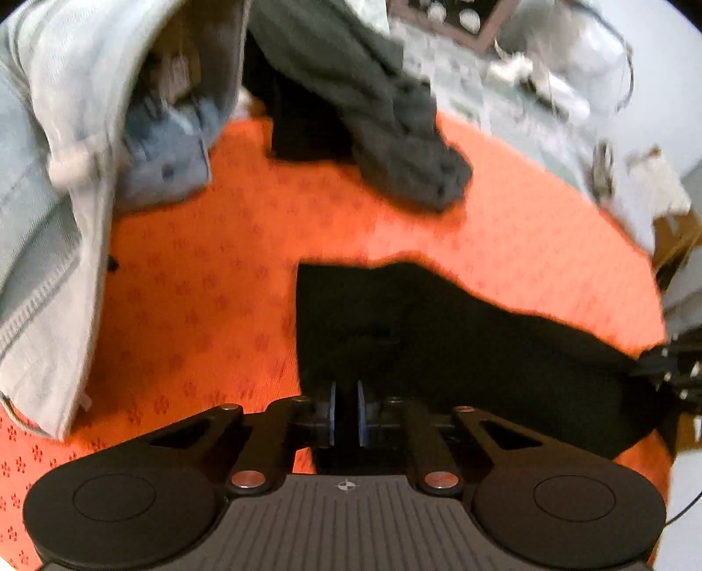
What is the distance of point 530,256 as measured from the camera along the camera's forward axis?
0.989 feet

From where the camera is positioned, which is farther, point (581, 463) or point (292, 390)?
point (292, 390)

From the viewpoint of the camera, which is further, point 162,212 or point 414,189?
point 414,189

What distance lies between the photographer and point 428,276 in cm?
24.5

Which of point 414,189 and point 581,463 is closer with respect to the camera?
point 581,463

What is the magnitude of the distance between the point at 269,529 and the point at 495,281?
0.27 m

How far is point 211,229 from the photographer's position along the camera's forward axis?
8.61 inches

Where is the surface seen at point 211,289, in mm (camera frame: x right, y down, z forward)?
(-88, -11, 202)

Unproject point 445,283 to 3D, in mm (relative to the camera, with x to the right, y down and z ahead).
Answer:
(77, -17, 247)

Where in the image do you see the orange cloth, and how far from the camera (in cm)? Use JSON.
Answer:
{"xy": [210, 281], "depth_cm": 20.4}

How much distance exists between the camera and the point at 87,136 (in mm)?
74

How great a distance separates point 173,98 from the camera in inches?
7.33

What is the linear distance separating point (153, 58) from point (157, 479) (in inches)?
9.76

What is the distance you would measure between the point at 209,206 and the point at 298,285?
0.314ft

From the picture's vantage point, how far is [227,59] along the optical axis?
0.17m

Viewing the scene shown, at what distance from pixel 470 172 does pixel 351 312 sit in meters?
0.22

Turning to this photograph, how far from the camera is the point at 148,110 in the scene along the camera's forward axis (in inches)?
6.73

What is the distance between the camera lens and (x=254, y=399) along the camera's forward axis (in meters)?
0.18
